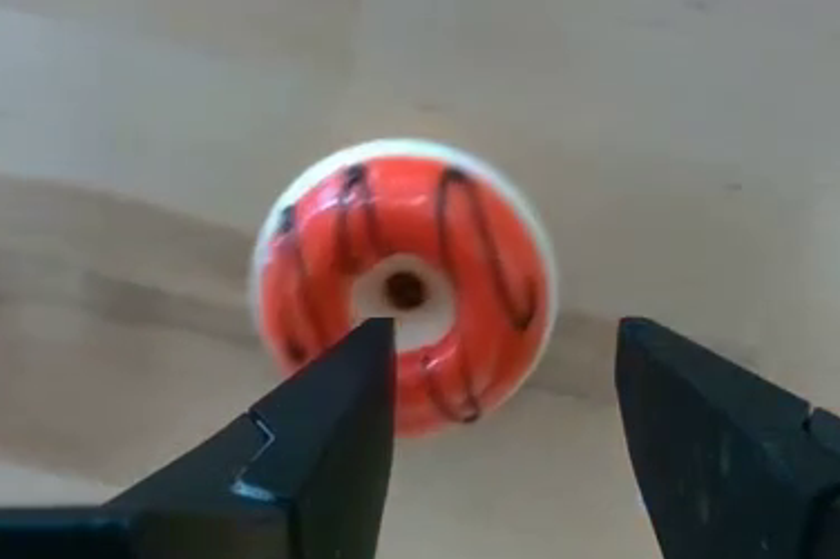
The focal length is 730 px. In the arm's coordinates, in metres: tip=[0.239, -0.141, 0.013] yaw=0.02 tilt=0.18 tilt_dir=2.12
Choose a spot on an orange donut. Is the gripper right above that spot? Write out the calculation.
Orange donut: pixel (409, 282)
Where the gripper would land: (520, 334)
Offset right in the image ≈ -0.019 m
Offset up in the image ≈ 0.006 m
Image right, in the arm's axes = (cos(yaw), sin(yaw)) = (cos(0.02), sin(0.02)) = (1.000, 0.020)
Image up, in the arm's axes = (-sin(yaw), cos(yaw)) = (-0.020, 1.000)
Move = offset right × image right + offset up × image up = -0.019 × (1.000, 0.020) + 0.006 × (-0.020, 1.000) = (-0.019, 0.006) m
New position = tip + move = (0.239, -0.141) + (-0.019, 0.006) = (0.220, -0.135) m
Distance to move = √((-0.019)² + 0.006²) = 0.01992 m
Lined up (within 0.02 m)? 0.01992 < 0.02, so yes
